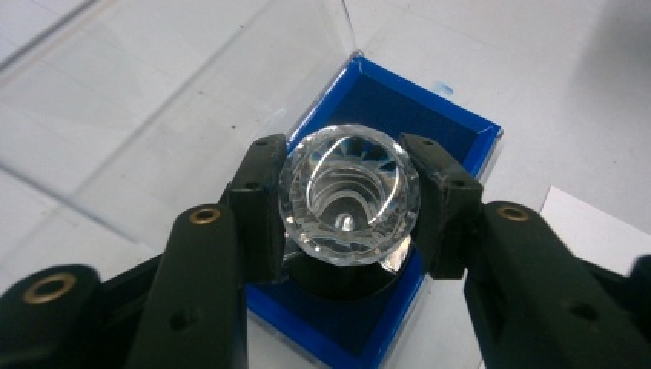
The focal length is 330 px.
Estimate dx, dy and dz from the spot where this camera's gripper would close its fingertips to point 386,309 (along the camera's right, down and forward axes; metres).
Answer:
(0.019, 0.053, 0.022)

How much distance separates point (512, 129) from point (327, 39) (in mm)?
118

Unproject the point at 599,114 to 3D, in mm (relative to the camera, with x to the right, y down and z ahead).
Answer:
(154, -40, 186)

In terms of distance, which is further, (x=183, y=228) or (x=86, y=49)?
(x=86, y=49)

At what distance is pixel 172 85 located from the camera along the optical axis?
0.187m

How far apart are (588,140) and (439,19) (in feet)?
0.368

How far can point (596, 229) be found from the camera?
0.525ft

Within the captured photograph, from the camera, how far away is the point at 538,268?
6.1cm

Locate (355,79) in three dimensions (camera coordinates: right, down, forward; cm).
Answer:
(1.5, -5.5, 17.2)

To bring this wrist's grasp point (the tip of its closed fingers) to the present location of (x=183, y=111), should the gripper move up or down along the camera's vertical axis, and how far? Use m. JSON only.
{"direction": "up", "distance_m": 0.035}

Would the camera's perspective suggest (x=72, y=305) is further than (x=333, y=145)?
No

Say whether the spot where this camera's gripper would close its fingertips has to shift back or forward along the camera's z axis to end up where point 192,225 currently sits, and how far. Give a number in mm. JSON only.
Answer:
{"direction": "back", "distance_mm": 34}

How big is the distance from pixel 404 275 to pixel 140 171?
136mm

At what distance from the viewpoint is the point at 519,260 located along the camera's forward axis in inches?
2.45

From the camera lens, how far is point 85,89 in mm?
185

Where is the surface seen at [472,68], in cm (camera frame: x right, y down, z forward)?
(8.7, -6.9, 19.7)

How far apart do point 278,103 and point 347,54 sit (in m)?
0.053

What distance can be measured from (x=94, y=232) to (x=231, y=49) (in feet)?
0.402

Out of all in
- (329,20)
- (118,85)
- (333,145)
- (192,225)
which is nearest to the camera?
(192,225)

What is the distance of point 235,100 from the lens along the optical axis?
0.184 metres

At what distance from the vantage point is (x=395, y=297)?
0.132 meters

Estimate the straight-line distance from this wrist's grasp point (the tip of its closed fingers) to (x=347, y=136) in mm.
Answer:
14

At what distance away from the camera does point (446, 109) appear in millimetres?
167

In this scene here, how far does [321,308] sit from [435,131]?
98 mm

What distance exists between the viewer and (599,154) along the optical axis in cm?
17.6

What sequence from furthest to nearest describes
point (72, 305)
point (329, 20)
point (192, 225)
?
point (329, 20), point (192, 225), point (72, 305)

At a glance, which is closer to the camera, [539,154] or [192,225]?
[192,225]
